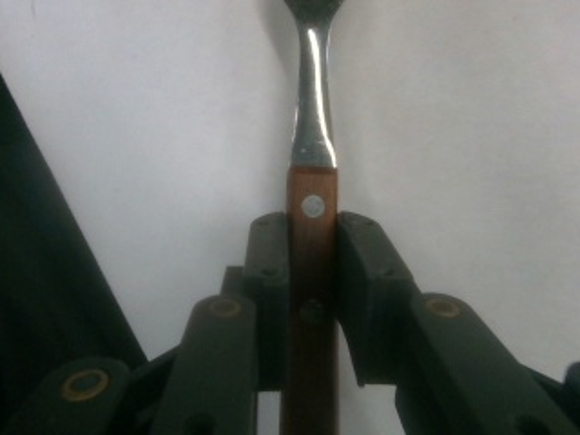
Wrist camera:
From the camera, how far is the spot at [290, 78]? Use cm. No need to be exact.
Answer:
Approx. 12 centimetres
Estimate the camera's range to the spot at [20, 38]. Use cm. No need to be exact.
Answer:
Approx. 12 centimetres
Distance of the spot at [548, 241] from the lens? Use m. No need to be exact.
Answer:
Approx. 0.13 metres
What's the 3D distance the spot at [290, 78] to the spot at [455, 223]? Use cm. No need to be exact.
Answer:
Approx. 7 centimetres
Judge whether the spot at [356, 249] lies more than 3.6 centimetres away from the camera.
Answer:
Yes
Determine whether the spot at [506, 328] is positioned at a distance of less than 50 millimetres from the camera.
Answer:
No
